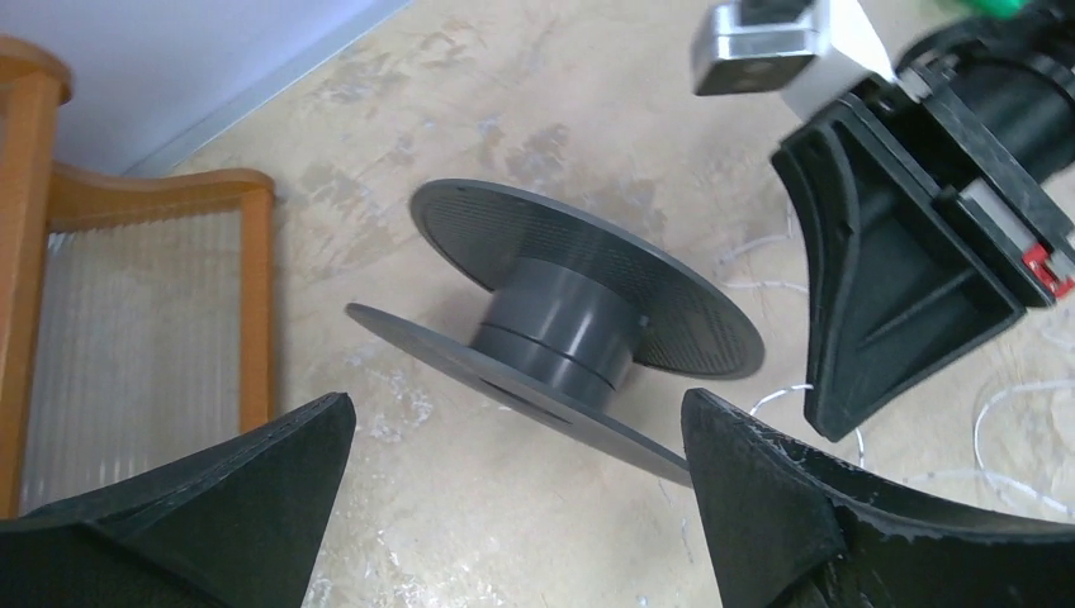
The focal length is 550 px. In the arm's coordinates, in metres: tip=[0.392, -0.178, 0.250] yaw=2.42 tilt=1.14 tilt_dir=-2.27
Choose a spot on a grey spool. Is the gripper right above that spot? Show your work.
Grey spool: at (598, 307)
Where the gripper would land: (547, 451)
Gap right in the picture ≈ 0.029 m
Gap up in the picture ≈ 0.060 m
Picture right, in the arm's axes = (cos(yaw), sin(yaw)) = (cos(2.42), sin(2.42)) = (-0.751, 0.661)
Picture up, in the arm's axes = (-sin(yaw), cos(yaw)) = (-0.661, -0.751)
Move = gap right · picture right + gap up · picture up = 0.029 · (-0.751, 0.661) + 0.060 · (-0.661, -0.751) = (-0.061, -0.026) m
Goal = tip + move = (0.392, -0.178) + (-0.061, -0.026) = (0.331, -0.204) m
Length of the move = √((-0.061)² + (-0.026)²) = 0.066 m
Lined up (within 0.02 m)? 0.066 ≥ 0.02, so no
